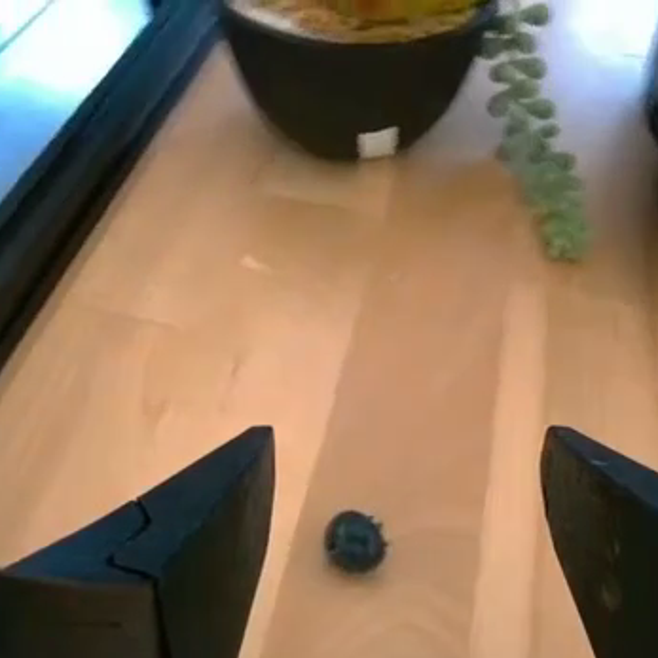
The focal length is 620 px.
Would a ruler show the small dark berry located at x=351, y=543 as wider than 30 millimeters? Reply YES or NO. NO
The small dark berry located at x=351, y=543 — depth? It's about 15.0 centimeters away.
